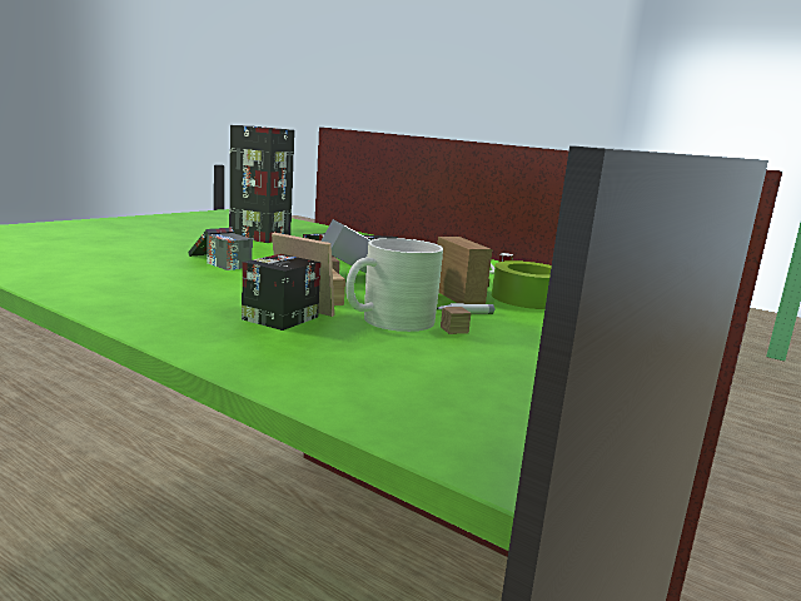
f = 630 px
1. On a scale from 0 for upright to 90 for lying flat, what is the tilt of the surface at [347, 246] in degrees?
0 degrees
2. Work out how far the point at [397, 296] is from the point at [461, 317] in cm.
8.5 centimetres
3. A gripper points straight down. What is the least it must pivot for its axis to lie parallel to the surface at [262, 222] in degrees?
0 degrees
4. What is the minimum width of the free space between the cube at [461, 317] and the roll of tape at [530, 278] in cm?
15.7 centimetres
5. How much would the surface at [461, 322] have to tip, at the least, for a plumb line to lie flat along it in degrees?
0 degrees
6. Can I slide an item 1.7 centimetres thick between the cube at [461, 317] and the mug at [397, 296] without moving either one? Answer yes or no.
no
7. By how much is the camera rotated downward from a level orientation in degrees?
15 degrees
